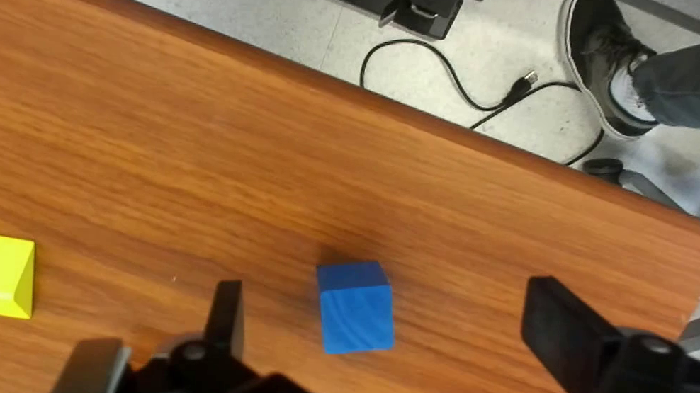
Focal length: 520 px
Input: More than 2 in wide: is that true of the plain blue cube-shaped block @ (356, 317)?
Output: no
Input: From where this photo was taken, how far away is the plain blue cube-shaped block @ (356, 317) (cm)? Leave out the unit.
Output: 21.1
